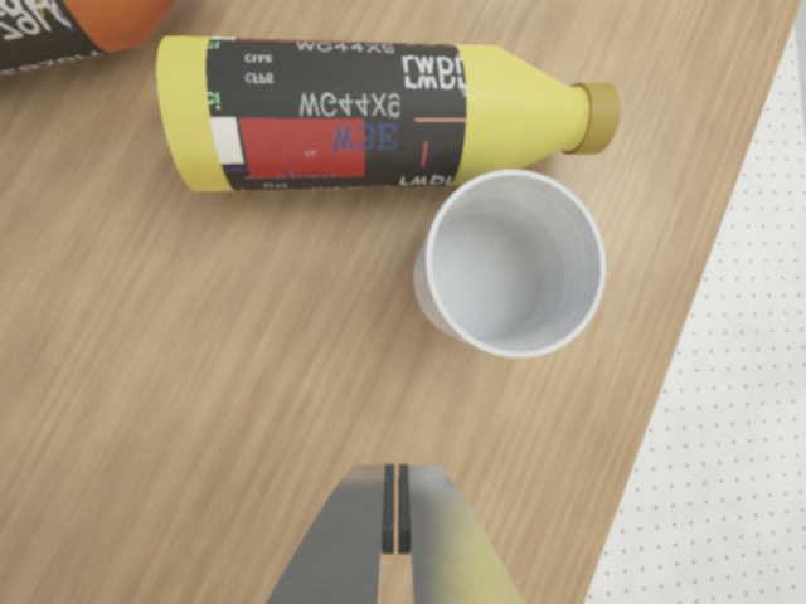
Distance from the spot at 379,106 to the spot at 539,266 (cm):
10.2
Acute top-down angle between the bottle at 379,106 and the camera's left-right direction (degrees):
4
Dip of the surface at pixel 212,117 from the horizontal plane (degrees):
26
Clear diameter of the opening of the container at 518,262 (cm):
6.5
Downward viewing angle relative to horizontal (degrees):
81
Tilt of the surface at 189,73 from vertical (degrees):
86
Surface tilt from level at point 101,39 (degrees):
83
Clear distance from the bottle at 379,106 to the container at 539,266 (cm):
0.7
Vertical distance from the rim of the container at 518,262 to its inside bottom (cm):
4.4
